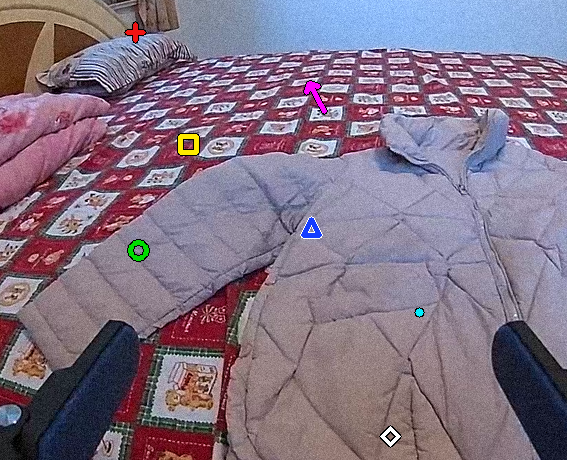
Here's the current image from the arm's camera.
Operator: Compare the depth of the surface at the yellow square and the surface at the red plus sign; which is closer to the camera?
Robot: That would be the surface at the yellow square.
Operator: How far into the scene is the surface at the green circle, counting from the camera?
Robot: Depth: 51.0 cm.
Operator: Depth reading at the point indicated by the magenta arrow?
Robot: It's roughly 118.9 cm from the lens.
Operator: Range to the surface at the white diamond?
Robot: Roughly 29.8 cm.
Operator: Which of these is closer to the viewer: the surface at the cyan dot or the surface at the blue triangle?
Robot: That's the surface at the cyan dot.
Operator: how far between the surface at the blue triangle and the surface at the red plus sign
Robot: It comes to 198.7 cm.
